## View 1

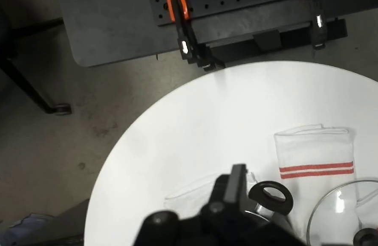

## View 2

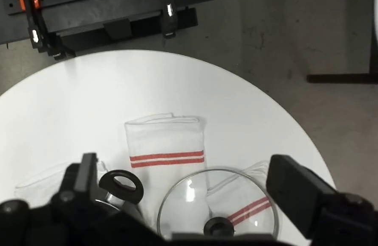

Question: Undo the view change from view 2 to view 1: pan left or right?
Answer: right

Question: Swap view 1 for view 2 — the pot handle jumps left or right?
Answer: left

